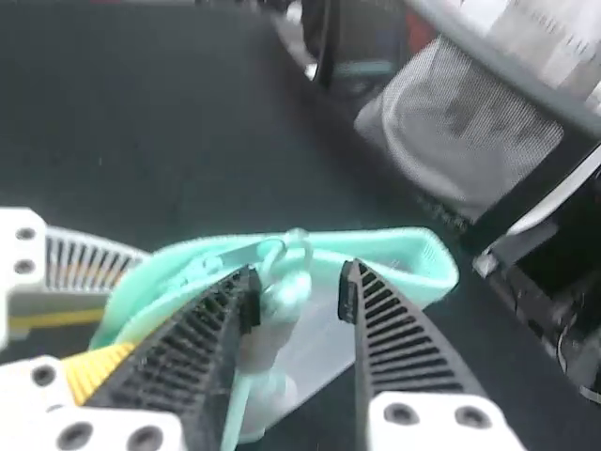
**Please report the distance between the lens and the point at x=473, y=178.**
Approx. 646 millimeters.

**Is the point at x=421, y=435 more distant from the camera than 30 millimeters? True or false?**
True.

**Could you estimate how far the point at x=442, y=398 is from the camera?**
Approx. 80 millimeters.

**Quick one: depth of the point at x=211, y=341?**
Approx. 96 millimeters.

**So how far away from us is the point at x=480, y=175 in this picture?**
Approx. 636 millimeters.

